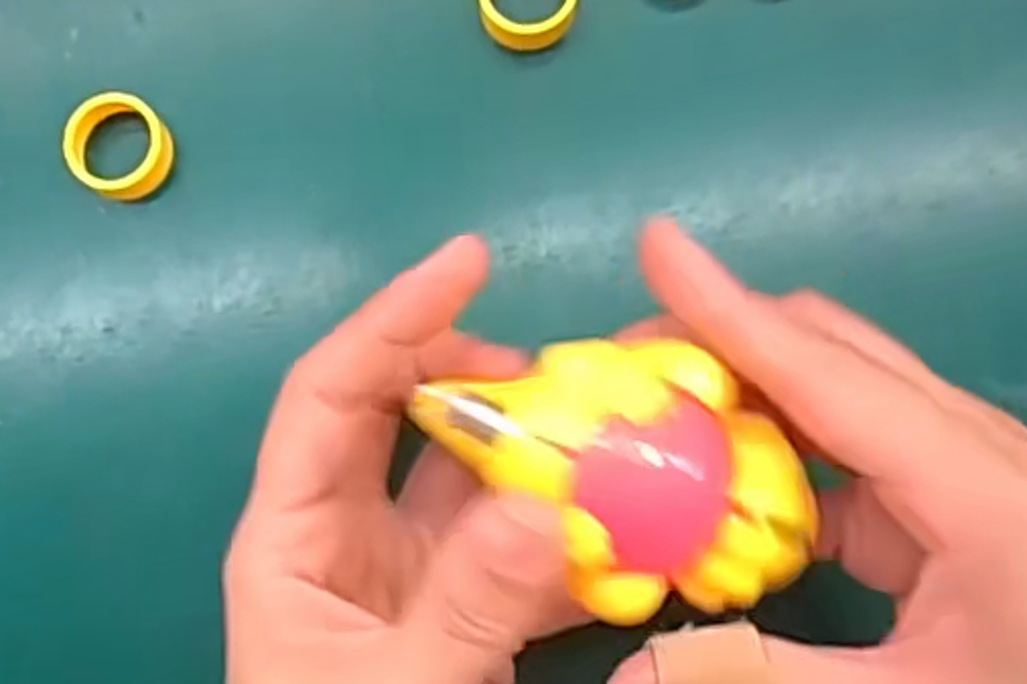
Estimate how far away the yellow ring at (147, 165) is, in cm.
29.1
